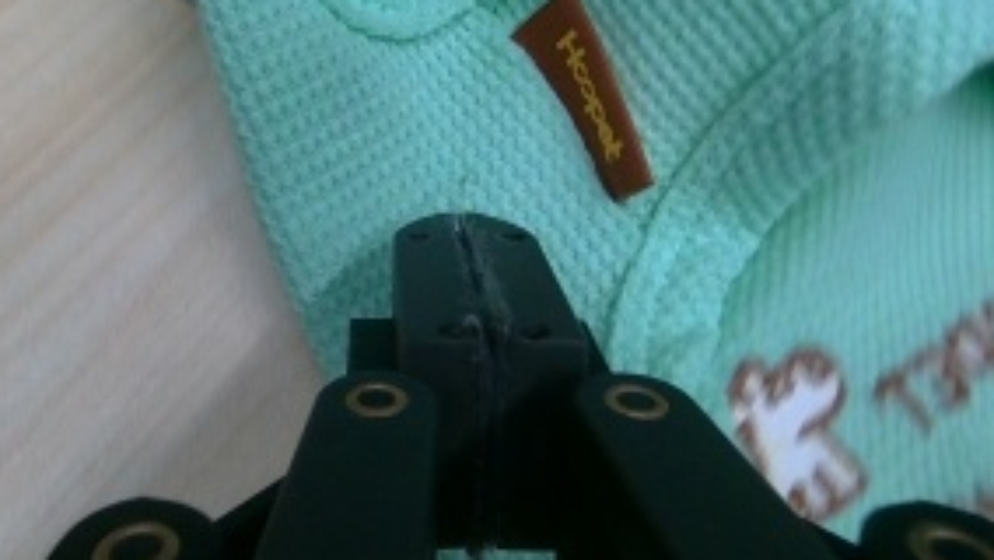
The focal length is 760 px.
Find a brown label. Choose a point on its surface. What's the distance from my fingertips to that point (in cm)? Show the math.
Where the fingertips would meet: pixel (456, 281), depth ≈ 11.4 cm
Brown label: pixel (589, 89), depth ≈ 11.0 cm
Forward = object depth - fingertip depth = 11.0 - 11.4 = -0.4 cm
Right of the fingertips ≈ 1.9 cm
Down from the fingertips ≈ -2.8 cm
Distance = sqrt(forward^2 + right^2 + down^2) = sqrt((-0.4)^2 + 1.9^2 + (-2.8)^2) = 3.4 cm
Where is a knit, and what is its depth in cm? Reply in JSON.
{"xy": [785, 22], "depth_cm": 11.0}
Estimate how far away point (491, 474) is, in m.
0.077
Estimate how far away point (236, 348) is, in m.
0.113
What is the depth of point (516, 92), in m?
0.108
